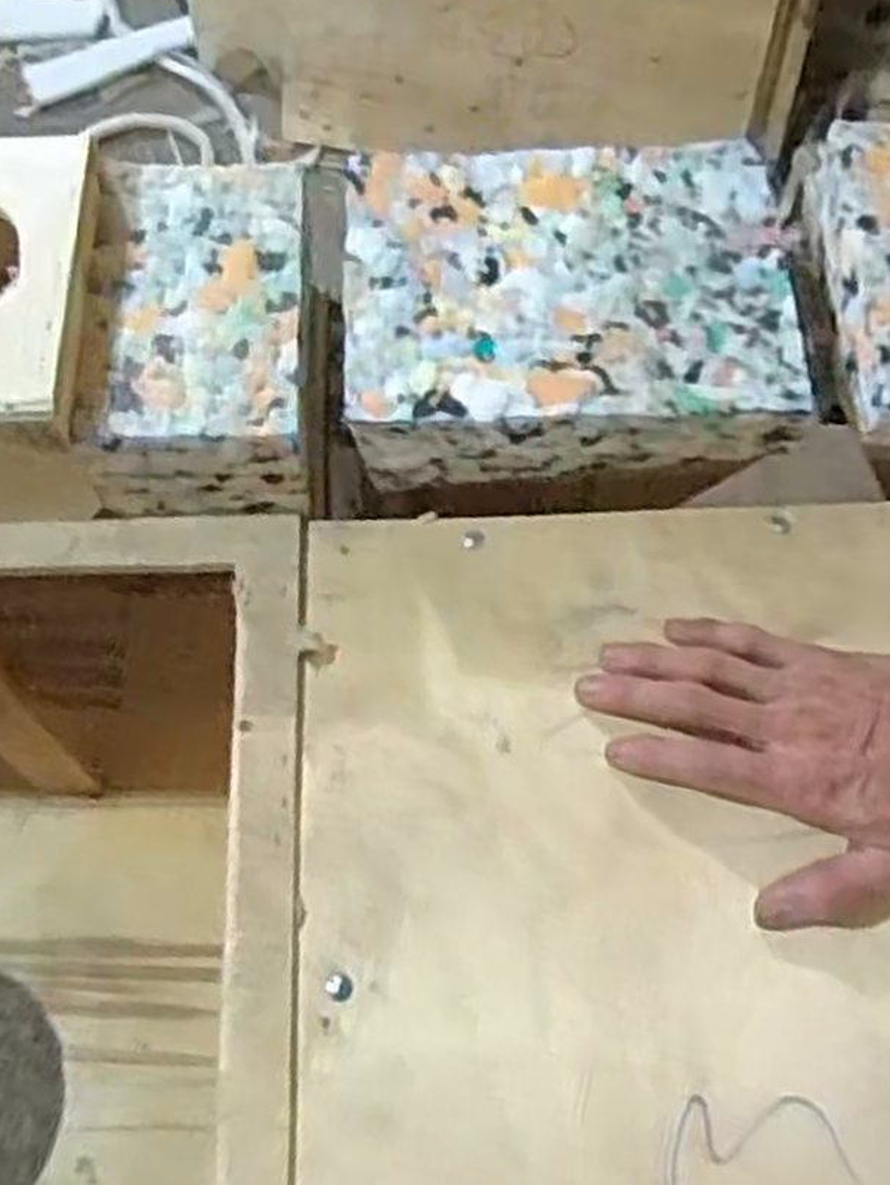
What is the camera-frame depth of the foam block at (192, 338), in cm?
58.5
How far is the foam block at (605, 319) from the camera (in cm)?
60.0
